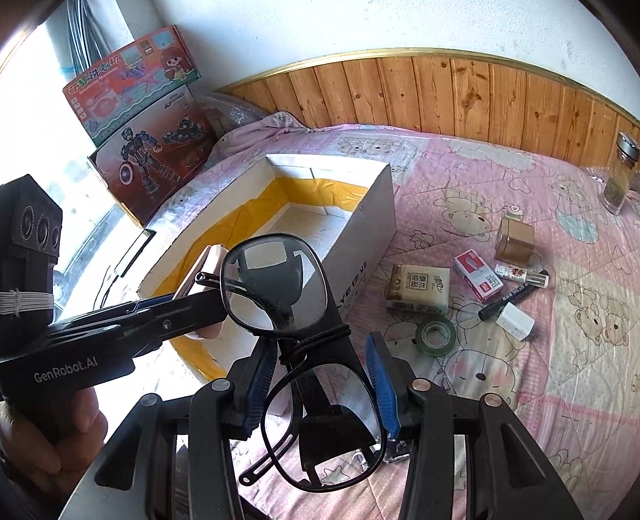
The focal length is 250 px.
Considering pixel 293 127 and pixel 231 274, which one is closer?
pixel 231 274

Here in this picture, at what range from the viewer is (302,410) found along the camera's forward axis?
3.92 inches

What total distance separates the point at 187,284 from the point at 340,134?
0.647 m

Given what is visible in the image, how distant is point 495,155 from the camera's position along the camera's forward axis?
17.05 inches

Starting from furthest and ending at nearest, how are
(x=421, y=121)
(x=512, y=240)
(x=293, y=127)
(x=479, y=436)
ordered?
(x=293, y=127)
(x=421, y=121)
(x=512, y=240)
(x=479, y=436)

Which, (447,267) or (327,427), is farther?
(447,267)

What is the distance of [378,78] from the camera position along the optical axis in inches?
19.84

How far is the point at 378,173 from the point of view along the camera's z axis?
0.275 metres

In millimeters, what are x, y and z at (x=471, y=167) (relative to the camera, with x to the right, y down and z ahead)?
(313, -195, 424)

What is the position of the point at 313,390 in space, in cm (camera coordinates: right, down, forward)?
(-0.3, 5.9, 10.3)

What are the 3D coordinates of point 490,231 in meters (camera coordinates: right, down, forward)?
(0.264, -0.048, 0.321)

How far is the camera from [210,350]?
32.6cm

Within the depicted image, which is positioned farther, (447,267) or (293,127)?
(293,127)

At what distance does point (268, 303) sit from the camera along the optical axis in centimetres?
11.8

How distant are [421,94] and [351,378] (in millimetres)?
631

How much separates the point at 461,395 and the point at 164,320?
27.3 centimetres

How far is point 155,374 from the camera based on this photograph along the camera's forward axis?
0.324m

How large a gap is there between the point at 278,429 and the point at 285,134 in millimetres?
797

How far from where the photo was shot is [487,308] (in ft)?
0.805

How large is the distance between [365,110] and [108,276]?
36.77 inches

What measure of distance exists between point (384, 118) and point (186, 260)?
0.601 metres

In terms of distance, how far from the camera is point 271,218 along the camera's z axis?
1.502 ft

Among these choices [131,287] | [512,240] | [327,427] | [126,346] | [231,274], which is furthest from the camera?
[131,287]
